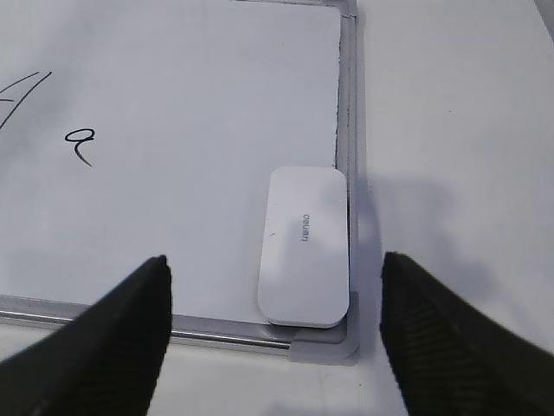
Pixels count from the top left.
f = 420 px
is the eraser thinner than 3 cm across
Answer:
no
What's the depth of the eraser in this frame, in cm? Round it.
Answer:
roughly 30 cm
